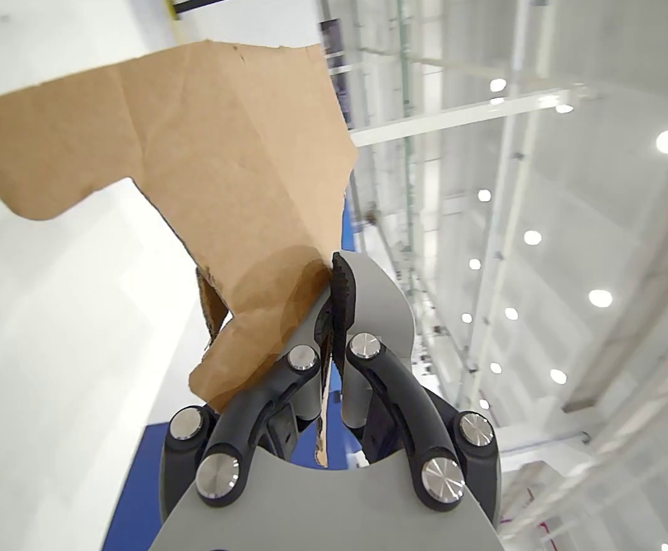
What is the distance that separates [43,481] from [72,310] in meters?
0.11

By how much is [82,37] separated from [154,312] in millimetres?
286

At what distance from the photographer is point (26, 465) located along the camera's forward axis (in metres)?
0.17

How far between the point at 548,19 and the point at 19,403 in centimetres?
446.1

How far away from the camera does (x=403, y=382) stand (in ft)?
0.25

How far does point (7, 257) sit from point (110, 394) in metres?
0.12

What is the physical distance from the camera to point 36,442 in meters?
0.18

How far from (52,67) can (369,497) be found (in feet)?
1.25

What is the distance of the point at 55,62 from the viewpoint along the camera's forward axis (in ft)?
0.82

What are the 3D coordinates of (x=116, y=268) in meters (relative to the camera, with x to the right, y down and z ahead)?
(-0.202, -0.007, 0.285)

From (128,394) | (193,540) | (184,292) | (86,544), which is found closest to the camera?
(193,540)

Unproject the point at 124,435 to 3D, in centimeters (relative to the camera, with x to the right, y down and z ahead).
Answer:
(-17.2, 13.1, 25.2)

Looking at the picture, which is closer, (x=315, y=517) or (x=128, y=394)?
(x=315, y=517)

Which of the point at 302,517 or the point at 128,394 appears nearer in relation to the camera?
the point at 302,517

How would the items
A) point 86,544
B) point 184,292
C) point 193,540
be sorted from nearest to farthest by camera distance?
point 193,540, point 86,544, point 184,292

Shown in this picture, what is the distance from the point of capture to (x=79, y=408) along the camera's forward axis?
0.716ft

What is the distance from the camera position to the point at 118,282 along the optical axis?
284 millimetres

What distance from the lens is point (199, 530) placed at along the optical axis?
0.05m

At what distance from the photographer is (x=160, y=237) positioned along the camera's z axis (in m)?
0.36

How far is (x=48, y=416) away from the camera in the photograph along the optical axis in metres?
0.20

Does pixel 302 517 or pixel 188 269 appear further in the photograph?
pixel 188 269

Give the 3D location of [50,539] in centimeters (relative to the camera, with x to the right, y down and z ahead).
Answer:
(-17.0, 15.9, 17.3)
